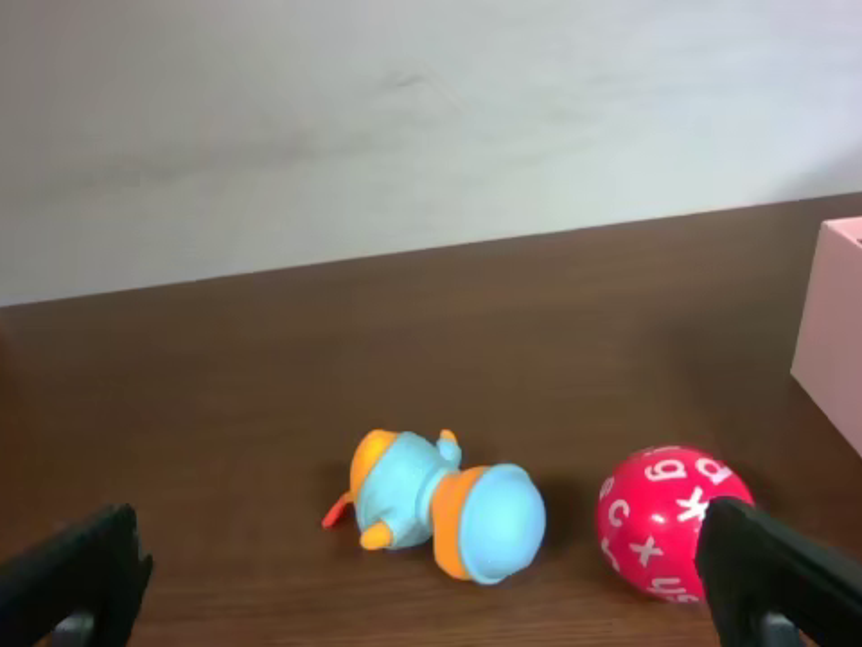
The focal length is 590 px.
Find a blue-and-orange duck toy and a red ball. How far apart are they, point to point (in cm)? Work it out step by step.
Blue-and-orange duck toy: at (419, 500), depth ≈ 28.1 cm
Red ball: at (659, 491), depth ≈ 23.7 cm
Difference across the image ≈ 10.0 cm
Depth difference = 28.1 - 23.7 = 4.4 cm
Straight-line distance = sqrt(difference across the image^2 + depth difference^2) = sqrt(10.0^2 + 4.4^2) = 10.9 cm
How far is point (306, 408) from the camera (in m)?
0.411
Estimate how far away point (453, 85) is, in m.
0.547
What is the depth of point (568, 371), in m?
0.401
